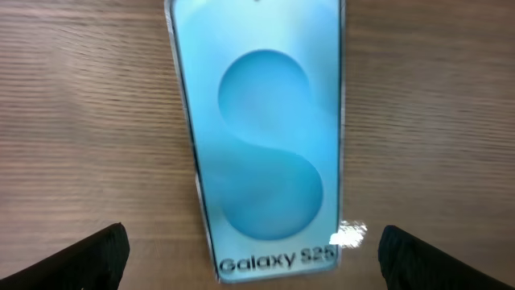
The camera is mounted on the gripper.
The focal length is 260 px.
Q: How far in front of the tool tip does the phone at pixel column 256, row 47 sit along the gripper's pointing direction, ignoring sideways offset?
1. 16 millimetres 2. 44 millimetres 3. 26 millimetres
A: 2
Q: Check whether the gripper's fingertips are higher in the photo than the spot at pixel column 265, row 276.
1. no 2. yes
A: 2
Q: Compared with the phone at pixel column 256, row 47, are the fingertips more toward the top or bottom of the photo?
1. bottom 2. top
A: 1
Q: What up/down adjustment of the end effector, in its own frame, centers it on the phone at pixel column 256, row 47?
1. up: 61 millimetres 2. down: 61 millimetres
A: 1
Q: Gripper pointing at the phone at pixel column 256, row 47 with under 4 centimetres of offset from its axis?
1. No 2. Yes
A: 1
